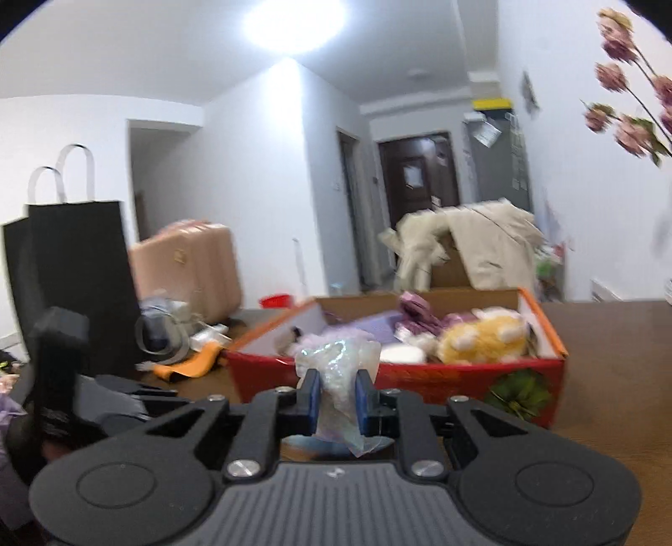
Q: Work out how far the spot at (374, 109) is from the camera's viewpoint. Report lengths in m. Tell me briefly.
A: The depth of the spot at (374, 109) is 3.989 metres.
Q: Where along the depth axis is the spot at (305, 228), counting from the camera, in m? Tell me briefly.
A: The range from the camera to the spot at (305, 228) is 2.897 metres.
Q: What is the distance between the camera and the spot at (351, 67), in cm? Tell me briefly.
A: Looking through the camera, the spot at (351, 67) is about 278.6 centimetres away.
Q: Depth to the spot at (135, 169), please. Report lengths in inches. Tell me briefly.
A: Measured from the camera, the spot at (135, 169) is 144.4 inches away.
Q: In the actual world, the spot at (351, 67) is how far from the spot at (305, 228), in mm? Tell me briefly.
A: As the crow flies, the spot at (351, 67) to the spot at (305, 228) is 2008 millimetres.
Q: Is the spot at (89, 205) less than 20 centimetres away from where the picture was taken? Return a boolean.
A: false
